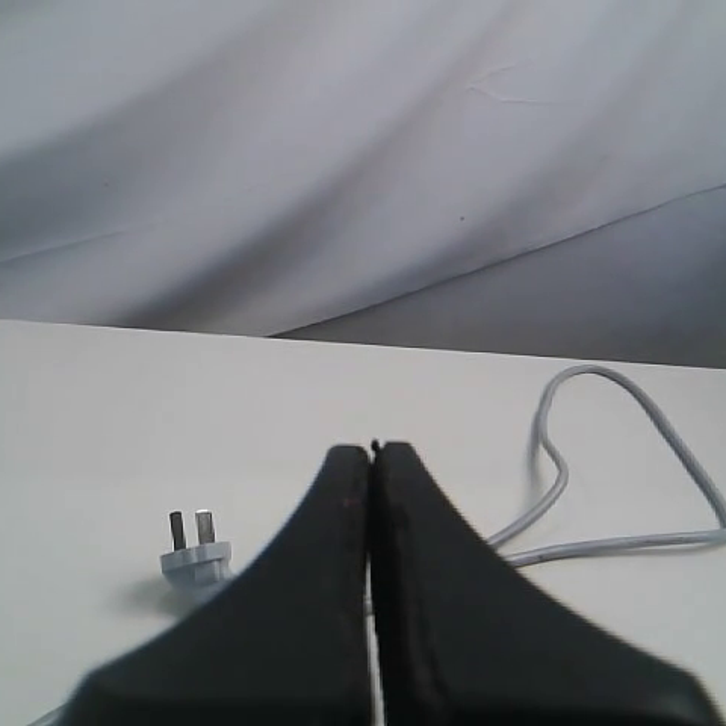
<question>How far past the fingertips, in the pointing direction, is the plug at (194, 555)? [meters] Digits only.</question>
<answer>0.217</answer>
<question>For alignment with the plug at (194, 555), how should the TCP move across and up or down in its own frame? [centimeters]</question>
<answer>8.9 to the left, then 17.1 down</answer>
